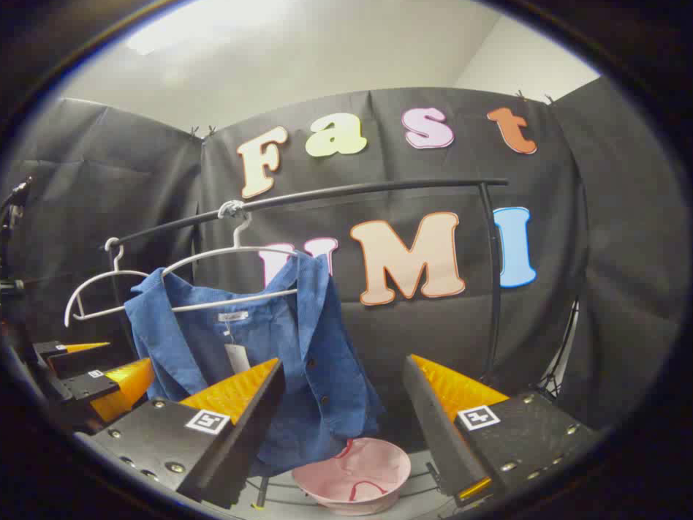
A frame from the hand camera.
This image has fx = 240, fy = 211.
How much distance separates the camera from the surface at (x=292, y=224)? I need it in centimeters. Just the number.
85
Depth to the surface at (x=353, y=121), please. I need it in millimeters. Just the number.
789
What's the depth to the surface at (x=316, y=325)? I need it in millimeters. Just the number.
401
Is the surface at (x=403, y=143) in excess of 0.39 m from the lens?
Yes.
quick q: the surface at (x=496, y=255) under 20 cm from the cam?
No.
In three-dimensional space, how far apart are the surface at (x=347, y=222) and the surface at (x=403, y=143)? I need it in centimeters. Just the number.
40
